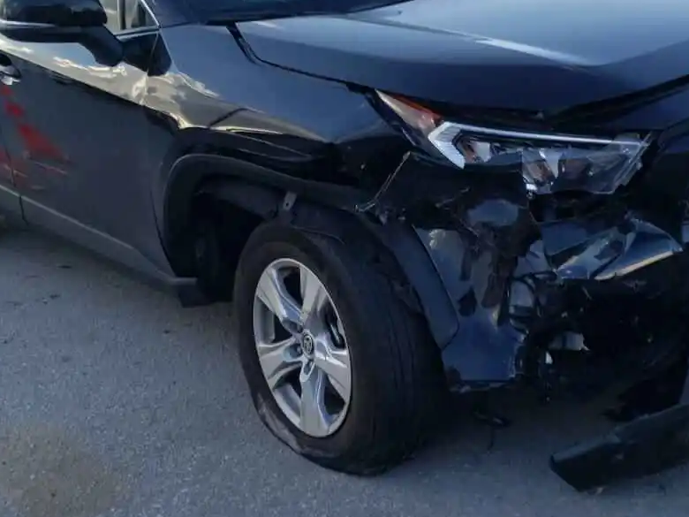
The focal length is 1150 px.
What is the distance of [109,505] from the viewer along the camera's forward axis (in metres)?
3.45

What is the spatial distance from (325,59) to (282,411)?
1125mm

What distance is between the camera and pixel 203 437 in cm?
381

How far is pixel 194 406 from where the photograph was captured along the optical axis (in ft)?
13.2

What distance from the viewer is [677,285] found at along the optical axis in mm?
2828

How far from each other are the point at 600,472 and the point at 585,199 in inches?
27.5

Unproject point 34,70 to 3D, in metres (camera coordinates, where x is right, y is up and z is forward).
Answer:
(-1.17, 0.71, 4.37)

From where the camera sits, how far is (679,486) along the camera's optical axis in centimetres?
321

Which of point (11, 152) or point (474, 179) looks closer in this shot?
point (474, 179)

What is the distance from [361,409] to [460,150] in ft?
2.65

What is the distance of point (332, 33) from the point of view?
3383 mm

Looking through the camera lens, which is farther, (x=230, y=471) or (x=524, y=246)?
(x=230, y=471)

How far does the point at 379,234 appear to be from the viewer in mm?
3065

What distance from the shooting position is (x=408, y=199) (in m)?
2.95

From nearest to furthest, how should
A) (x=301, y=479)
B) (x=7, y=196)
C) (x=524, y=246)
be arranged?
(x=524, y=246) → (x=301, y=479) → (x=7, y=196)

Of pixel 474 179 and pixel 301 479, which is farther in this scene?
pixel 301 479

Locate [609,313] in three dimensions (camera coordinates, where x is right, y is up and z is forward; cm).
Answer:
(66, -14, 283)

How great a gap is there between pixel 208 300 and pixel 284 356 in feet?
1.79

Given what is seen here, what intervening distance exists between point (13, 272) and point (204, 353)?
62.7 inches

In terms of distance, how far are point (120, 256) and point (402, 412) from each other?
149 centimetres

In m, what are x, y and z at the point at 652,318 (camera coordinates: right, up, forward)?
(0.77, -0.15, 2.86)

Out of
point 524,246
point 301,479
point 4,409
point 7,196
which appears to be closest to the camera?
point 524,246

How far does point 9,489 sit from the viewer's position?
360cm
